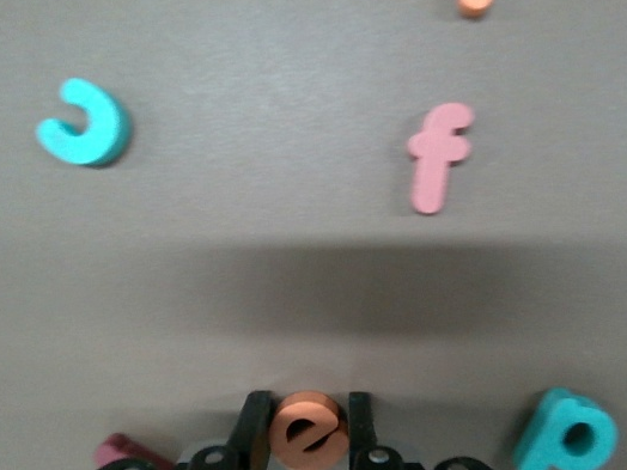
**Question:** Give me the direct distance from point (406, 407) to point (221, 130). Use cm. Roughly is fine. Say it as you would aloud.
**Answer:** eleven centimetres

**Question:** what is distance between point (588, 138) and point (568, 398)
Use cm. Roughly is fine. Say it as you would aloud.
**Answer:** eight centimetres

**Question:** Depth to point (568, 398), please. Use cm. Roughly is fine. Say it as you would aloud.
**Answer:** fourteen centimetres

**Question:** Please tell me the depth of point (406, 407) as seen from the camera. Use cm. Roughly is fine. Say it as you would aloud.
**Answer:** fifteen centimetres

**Question:** Give the depth of point (221, 130) relative to the camera. Use cm. Roughly is fine. Say it as you would aloud.
**Answer:** fifteen centimetres

